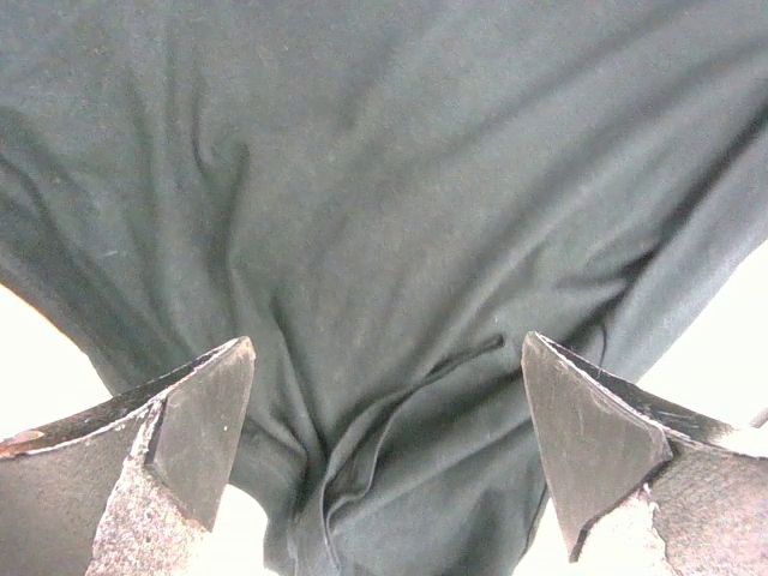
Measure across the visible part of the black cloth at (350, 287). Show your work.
Real size ≈ 39.7 cm
Edges: (10, 287), (718, 287)
Size in the image = 718 - 10 = 708 px
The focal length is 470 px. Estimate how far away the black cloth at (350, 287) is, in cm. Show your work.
Distance from the camera = focal length · real size / size in the image = 470 · 39.7 / 708 = 26.4 cm
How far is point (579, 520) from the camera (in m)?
0.105
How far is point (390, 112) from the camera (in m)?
0.257
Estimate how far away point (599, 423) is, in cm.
9.4
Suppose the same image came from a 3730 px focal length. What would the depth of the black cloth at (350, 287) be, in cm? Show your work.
Distance from the camera = focal length · real size / size in the image = 3730 · 39.7 / 708 = 209.2 cm
